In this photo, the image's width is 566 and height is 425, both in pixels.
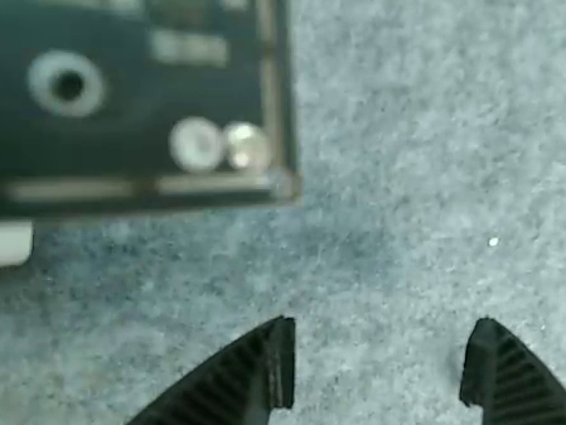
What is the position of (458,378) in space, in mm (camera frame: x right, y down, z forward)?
(46, 44, 146)

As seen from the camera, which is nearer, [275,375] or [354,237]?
[275,375]

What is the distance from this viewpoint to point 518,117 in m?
0.135

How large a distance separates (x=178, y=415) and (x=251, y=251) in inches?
2.19

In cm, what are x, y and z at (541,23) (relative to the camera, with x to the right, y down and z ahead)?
(6.1, -4.5, 13.1)

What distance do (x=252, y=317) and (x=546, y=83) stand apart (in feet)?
0.305

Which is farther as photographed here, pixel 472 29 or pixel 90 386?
pixel 90 386

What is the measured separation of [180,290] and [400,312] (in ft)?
0.186

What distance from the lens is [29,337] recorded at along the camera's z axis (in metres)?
0.153

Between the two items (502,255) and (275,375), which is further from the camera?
(502,255)

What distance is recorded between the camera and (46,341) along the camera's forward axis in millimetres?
153

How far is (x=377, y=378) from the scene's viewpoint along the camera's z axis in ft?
0.483

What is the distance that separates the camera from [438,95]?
13.6 cm

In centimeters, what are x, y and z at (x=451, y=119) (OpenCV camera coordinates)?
(4.1, -2.3, 13.6)

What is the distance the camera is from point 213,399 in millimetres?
101

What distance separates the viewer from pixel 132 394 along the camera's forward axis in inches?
6.02

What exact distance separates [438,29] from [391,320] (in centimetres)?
7.3

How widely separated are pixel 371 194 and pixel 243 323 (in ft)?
0.153

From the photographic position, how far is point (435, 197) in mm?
140

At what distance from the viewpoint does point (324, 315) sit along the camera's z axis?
0.479ft

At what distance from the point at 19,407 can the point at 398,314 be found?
0.103 metres
